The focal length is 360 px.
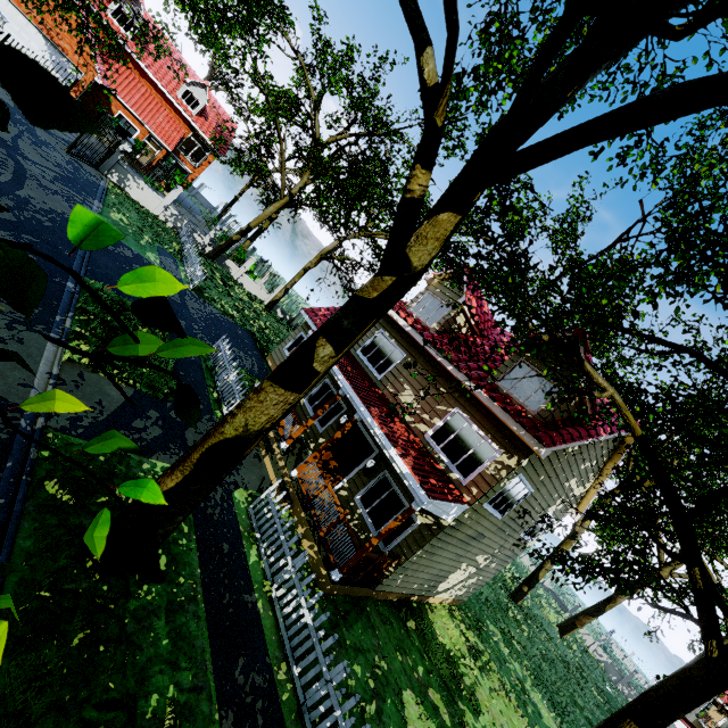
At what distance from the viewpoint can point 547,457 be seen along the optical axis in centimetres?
1030

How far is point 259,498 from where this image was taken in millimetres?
8844

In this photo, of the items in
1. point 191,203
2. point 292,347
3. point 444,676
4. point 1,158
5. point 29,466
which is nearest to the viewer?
point 29,466

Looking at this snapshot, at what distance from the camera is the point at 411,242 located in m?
5.80

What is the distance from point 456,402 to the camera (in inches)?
452

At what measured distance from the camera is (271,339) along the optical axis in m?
22.6

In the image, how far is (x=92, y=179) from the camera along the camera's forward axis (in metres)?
19.0

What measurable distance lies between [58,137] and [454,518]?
2683 centimetres

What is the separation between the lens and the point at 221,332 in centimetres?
1681

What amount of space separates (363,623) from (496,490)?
15.7 ft

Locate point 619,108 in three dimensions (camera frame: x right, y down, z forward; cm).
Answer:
(326, -326, 464)

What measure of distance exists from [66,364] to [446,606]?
15.1 metres

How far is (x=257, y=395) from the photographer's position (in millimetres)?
5629

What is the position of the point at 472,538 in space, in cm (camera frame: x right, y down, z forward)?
(338, 544, 1134)

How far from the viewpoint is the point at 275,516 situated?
830 centimetres

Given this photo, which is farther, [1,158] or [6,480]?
[1,158]

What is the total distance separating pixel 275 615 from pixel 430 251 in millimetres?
7369

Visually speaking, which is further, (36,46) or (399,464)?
(36,46)

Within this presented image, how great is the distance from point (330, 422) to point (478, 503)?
6.07m

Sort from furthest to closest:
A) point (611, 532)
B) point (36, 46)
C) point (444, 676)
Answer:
point (36, 46) → point (444, 676) → point (611, 532)

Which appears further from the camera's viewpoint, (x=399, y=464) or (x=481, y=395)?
(x=481, y=395)

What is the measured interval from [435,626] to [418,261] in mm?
12459

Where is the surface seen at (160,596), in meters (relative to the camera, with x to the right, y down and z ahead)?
(-3.14, 3.59, 5.62)
